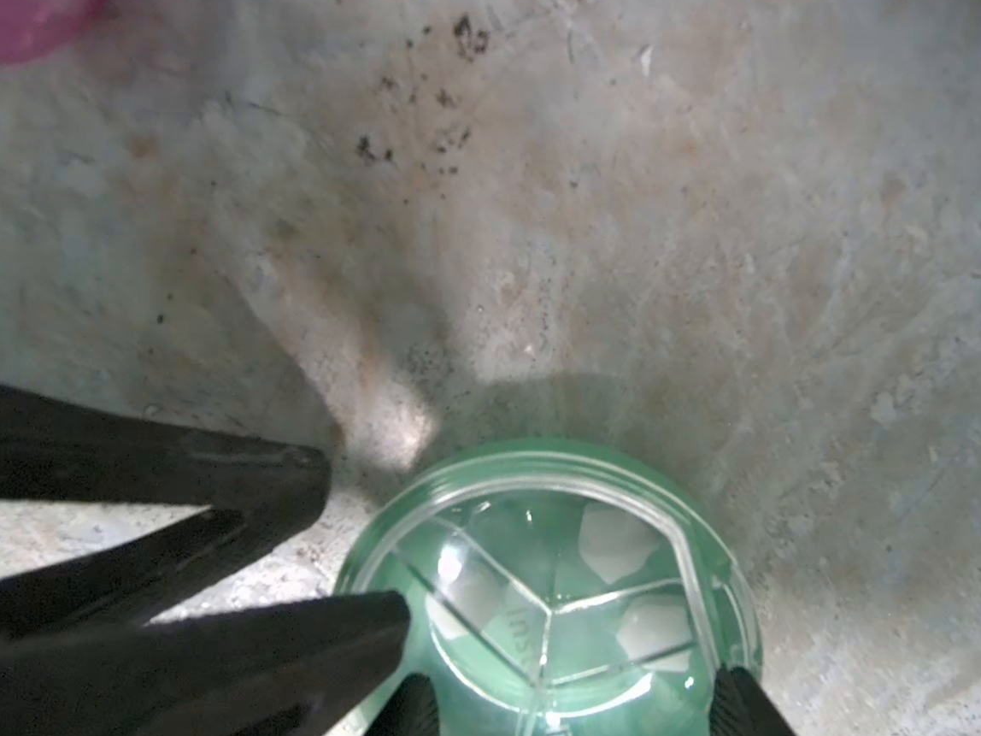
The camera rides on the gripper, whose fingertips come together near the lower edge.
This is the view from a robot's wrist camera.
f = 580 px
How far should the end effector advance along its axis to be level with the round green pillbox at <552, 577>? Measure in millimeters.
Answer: Something like 20 millimeters.
